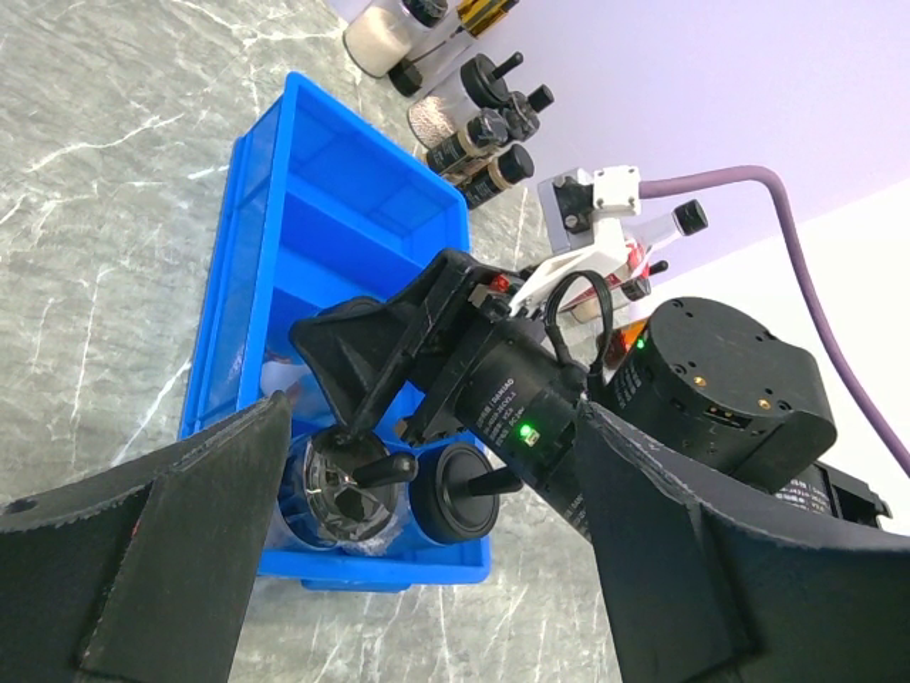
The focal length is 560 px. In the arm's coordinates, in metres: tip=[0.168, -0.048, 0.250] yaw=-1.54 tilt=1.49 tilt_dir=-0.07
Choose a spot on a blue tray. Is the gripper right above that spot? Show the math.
Blue tray: pixel (339, 181)
Going straight down, the gripper lands at: (86, 539)
Gap right in the picture ≈ 0.092 m
Gap up in the picture ≈ 0.324 m
Picture right, in the arm's axes = (cos(yaw), sin(yaw)) = (cos(-1.54), sin(-1.54)) = (0.031, -1.000)
Picture up, in the arm's axes = (-sin(yaw), cos(yaw)) = (1.000, 0.031)
Move = gap right × picture right + gap up × picture up = 0.092 × (0.031, -1.000) + 0.324 × (1.000, 0.031) = (0.327, -0.082) m
Goal = tip + move = (0.168, -0.048) + (0.327, -0.082) = (0.495, -0.130) m
Distance to move = √(0.327² + (-0.082)²) = 0.337 m
Lined up (within 0.02 m)? 0.337 ≥ 0.02, so no
